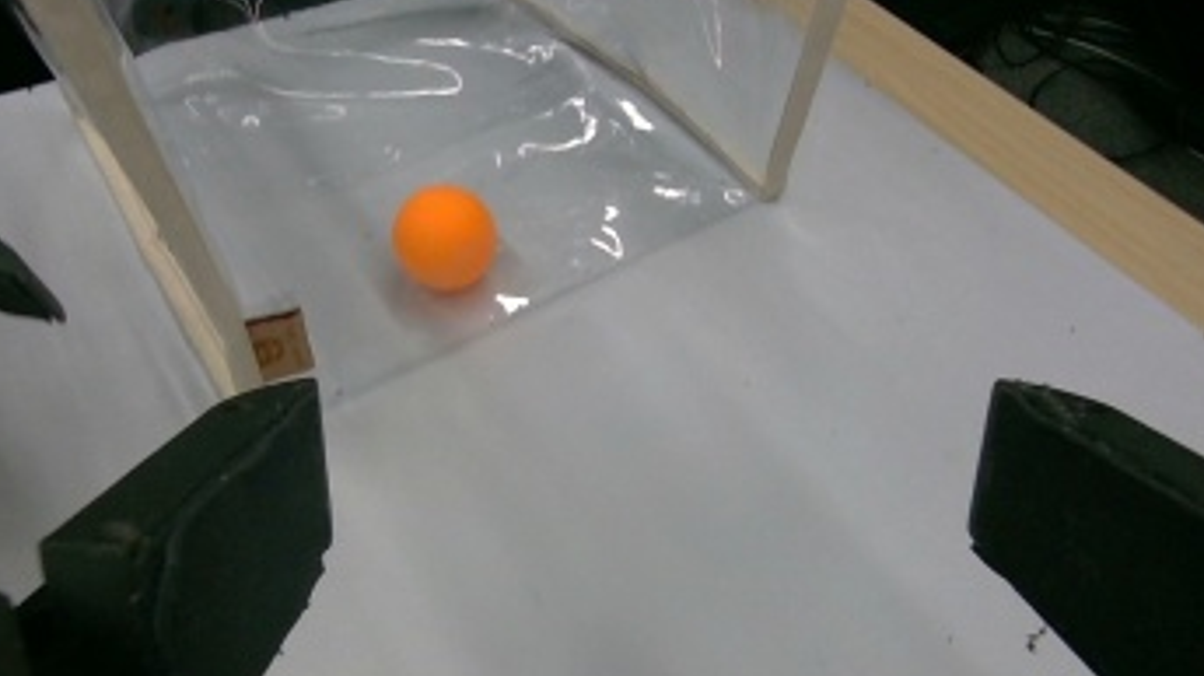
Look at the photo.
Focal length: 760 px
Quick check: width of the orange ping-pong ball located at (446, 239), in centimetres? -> about 3.8 cm
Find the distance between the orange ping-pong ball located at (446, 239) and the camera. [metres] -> about 0.282 m
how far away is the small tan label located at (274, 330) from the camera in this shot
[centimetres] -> about 23.2 cm
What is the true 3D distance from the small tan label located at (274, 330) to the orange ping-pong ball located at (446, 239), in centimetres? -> about 7.6 cm
